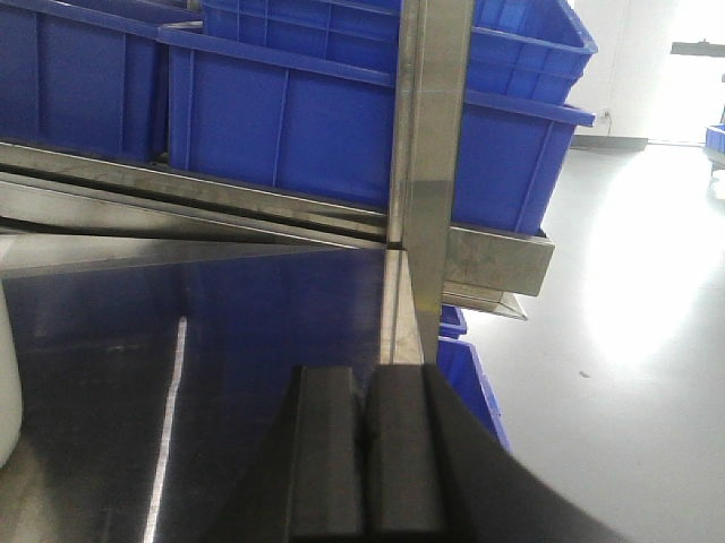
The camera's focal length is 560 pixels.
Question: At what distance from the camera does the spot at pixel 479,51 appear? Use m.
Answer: 0.600 meters

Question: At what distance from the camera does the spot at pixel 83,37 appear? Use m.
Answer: 0.616 meters

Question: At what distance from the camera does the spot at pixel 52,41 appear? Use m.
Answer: 0.621 meters

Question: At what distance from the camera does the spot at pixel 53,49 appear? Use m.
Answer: 0.624 meters

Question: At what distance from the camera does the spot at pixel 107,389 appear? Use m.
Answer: 0.360 meters

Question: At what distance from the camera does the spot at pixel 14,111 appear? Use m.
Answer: 0.648 meters

